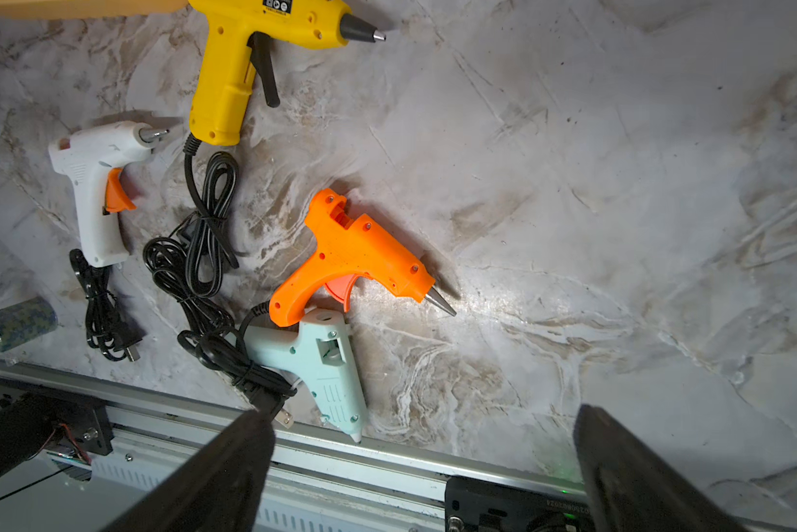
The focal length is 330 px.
1. In image terms, is the white glue gun at (x=90, y=156) left of the end effector? Answer yes or no.
Yes.
2. how much further does the gripper need to advance to be level with the yellow glue gun at (x=281, y=6)
I need it in metres. Tell me briefly.
The yellow glue gun at (x=281, y=6): 0.169 meters.
3. In the gripper frame, what is the left/right and up/down move toward the yellow glue gun at (x=281, y=6), in metres? Tell me briefly.
0.088 meters left and 0.116 meters up, then it's aligned.
